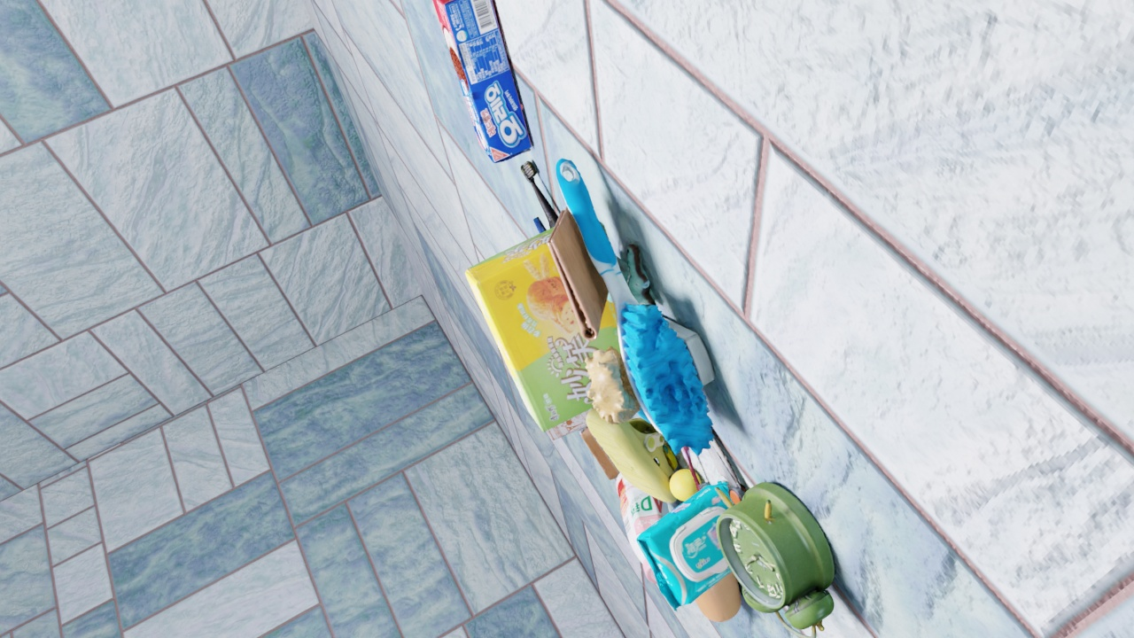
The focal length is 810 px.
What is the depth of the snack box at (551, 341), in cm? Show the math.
Edges: (501, 252), (582, 423)
Actual size across the view ≈ 22.4 cm
Size in pixels = √((582 - 501)² + (423 - 252)²) = 189 px
Depth = focal length · actual size / size in pixels = 810 · 22.4 / 189 = 96.0 cm
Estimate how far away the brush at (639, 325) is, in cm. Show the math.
Edges: (566, 159), (677, 451)
Actual size across the view ≈ 31.3 cm
Size in pixels = √((677 - 566)² + (451 - 159)²) = 312 px
Depth = focal length · actual size / size in pixels = 810 · 31.3 / 312 = 81.3 cm
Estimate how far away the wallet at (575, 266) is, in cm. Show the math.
Edges: (557, 220), (599, 327)
Actual size across the view ≈ 11.8 cm
Size in pixels = √((599 - 557)² + (327 - 220)²) = 115 px
Depth = focal length · actual size / size in pixels = 810 · 11.8 / 115 = 83.1 cm
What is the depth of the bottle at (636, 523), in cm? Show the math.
Edges: (635, 488), (653, 582)
Actual size across the view ≈ 13.7 cm
Size in pixels = √((653 - 635)² + (582 - 488)²) = 96 px
Depth = focal length · actual size / size in pixels = 810 · 13.7 / 96 = 115.6 cm
